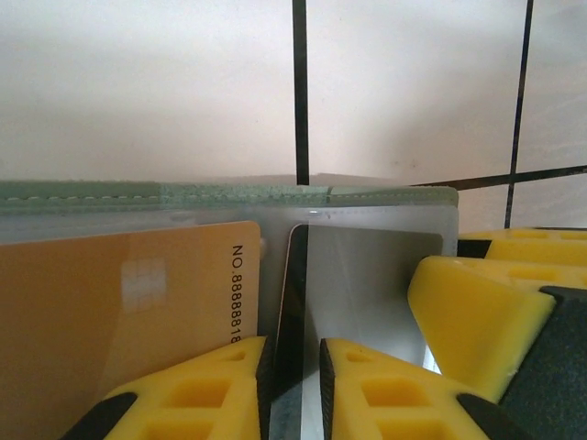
Sideways, where's the pale grey card located at x=367, y=274 compared to the fingertips?
A: left: 2.1 cm B: right: 2.1 cm
B
Could you work out how far sideways the hand must move to line up with the orange card located at x=111, y=311?
A: right: 3.5 cm B: left: 3.5 cm
B
gripper pushed 1 cm where it points... still short of the pale grey card located at x=367, y=274?
A: Yes B: No
A
Camera distance of the orange card located at x=111, y=311?
A: 3.7 cm B: 6.6 cm
B
